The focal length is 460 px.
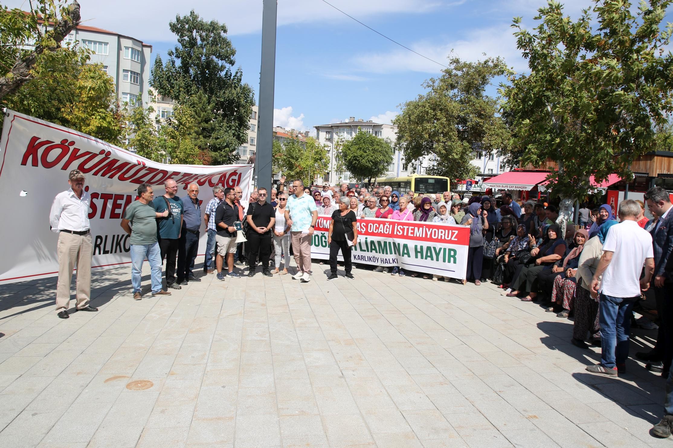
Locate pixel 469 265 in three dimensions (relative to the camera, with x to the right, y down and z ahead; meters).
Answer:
(2.95, 0.91, 10.28)

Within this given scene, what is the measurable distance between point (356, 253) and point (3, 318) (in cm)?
737

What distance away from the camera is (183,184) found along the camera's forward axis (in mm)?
9836

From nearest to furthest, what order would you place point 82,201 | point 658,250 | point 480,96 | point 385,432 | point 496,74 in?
1. point 385,432
2. point 658,250
3. point 82,201
4. point 496,74
5. point 480,96

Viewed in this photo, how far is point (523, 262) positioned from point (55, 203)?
8042 mm

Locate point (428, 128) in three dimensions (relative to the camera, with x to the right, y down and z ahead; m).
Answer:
(5.43, -5.66, 27.45)

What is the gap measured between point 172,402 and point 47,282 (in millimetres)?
5960

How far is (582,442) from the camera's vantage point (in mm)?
3734

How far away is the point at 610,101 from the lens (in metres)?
8.73

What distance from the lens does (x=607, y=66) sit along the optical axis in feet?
28.5

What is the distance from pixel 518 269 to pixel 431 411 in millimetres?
5679

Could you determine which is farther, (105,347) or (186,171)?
(186,171)

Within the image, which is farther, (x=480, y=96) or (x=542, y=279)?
(x=480, y=96)

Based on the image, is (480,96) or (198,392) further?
(480,96)

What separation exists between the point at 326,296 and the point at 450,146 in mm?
21130

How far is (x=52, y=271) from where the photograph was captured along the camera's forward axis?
6.97m

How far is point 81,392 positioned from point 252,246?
573 cm

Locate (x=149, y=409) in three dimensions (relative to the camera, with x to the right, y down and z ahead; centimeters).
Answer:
(-162, 161, 403)

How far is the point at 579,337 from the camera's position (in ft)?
20.2

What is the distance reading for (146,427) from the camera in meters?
3.72

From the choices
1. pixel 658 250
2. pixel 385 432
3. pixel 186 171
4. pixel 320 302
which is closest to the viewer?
pixel 385 432

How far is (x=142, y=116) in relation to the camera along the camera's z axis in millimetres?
22219

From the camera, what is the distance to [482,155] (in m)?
34.7
